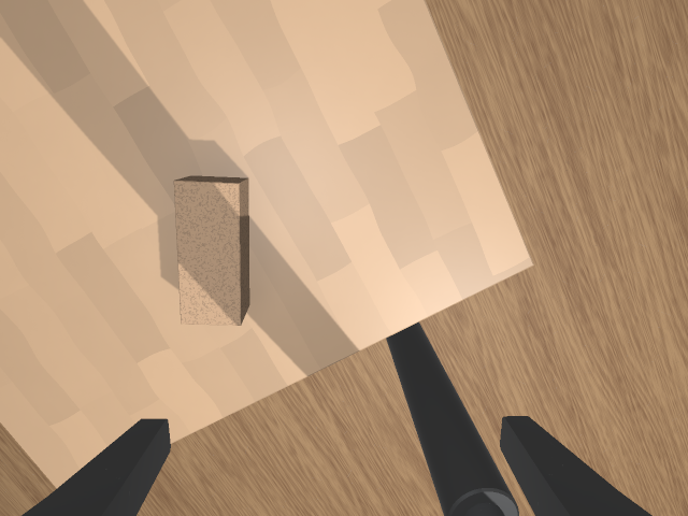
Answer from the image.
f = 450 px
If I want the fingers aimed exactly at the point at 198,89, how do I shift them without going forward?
Left: 13.1 cm, up: 13.2 cm.

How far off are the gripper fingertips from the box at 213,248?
Approx. 31.1 cm.

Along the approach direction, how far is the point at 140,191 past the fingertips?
Approx. 34.2 cm.

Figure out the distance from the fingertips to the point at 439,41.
Approx. 40.4 cm.

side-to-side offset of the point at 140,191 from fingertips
Left: 19.6 cm.

